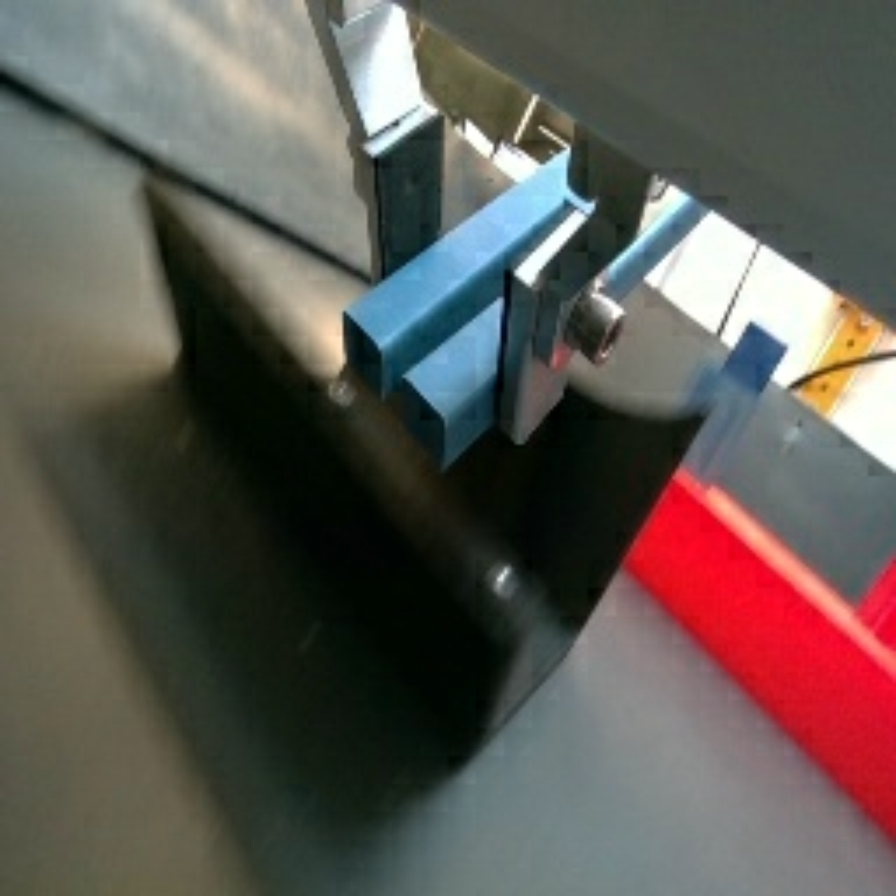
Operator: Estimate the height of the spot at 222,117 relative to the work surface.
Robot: It's 1.3 inches up.
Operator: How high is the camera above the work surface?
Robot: The camera is at 2.7 inches.
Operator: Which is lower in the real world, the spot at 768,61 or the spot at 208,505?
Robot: The spot at 208,505 is lower.
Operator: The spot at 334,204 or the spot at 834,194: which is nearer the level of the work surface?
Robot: The spot at 334,204 is lower.
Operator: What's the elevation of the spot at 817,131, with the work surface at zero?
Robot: It's 3.7 inches up.
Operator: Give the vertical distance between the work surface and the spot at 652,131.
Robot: Its height is 3.4 inches.
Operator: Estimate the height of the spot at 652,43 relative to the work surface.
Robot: It's 3.6 inches up.
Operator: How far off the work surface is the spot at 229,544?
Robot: It's 0.0 inches up.
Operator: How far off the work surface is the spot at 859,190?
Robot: It's 3.6 inches up.
